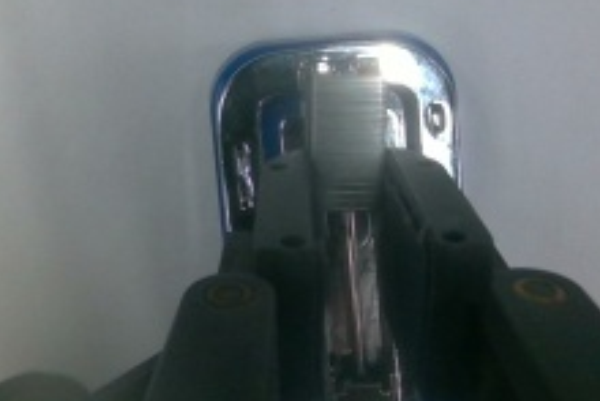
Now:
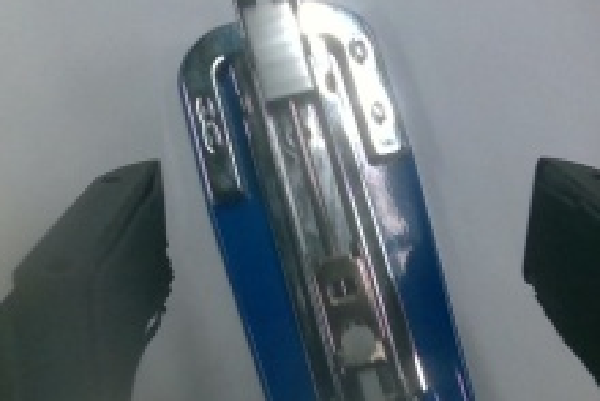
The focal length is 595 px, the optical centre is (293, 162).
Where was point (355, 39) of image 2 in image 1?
[434, 102]
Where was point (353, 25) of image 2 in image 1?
[433, 82]
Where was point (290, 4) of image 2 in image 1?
[371, 77]
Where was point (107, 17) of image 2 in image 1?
out of view
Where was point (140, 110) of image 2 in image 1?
[162, 119]
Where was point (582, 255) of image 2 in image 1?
on the gripper
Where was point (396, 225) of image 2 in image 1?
hidden
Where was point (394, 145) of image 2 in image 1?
hidden
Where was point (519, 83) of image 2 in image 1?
out of view
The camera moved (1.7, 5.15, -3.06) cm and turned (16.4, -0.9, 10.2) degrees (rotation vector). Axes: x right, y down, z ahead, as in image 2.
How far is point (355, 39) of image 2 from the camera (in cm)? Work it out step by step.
Match in image 1: (434, 102)
Lens distortion: small
With the camera's turn undone = (434, 102) rotated by (-16.4, 0.9, -10.2) degrees = (447, 248)
Shift in y = 248 - 39 = 209 px
Pixels from centre = 248 - 162 = 86 px
Depth = (focal length × move down - pixels from centre × move ahead) / shift = (595 × 5.15 - 86 × (-3.06)) / 209 = (3064.25 - (-263.16)) / 209 = 3327.41 / 209 = 15.9 cm
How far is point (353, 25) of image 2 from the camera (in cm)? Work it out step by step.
Match in image 1: (433, 82)
Lens distortion: small
With the camera's turn undone = (433, 82) rotated by (-16.4, 0.9, -10.2) degrees = (441, 228)
Shift in y = 228 - 25 = 203 px
Pixels from centre = 228 - 162 = 66 px
Depth = (focal length × move down - pixels from centre × move ahead) / shift = (595 × 5.15 - 66 × (-3.06)) / 203 = (3064.25 - (-201.96)) / 203 = 3266.21 / 203 = 16.1 cm
